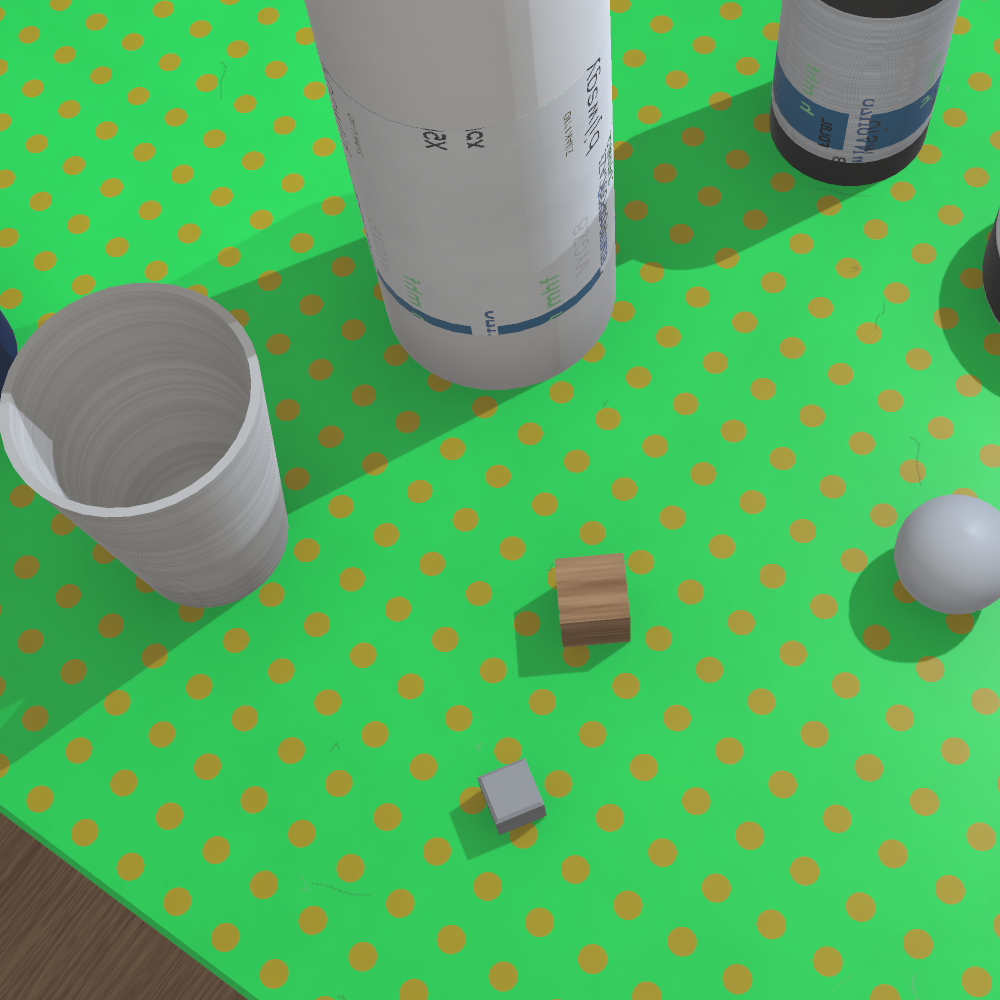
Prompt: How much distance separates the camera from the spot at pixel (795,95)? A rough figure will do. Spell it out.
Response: Sixty-one centimetres

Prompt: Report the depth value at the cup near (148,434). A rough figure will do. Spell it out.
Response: Fifty-eight centimetres

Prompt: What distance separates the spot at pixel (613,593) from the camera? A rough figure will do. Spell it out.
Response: Fifty-five centimetres

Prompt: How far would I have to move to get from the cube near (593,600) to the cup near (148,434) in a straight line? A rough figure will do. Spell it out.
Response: Seventeen centimetres

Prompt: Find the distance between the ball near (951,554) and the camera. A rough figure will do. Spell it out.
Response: Fifty-three centimetres

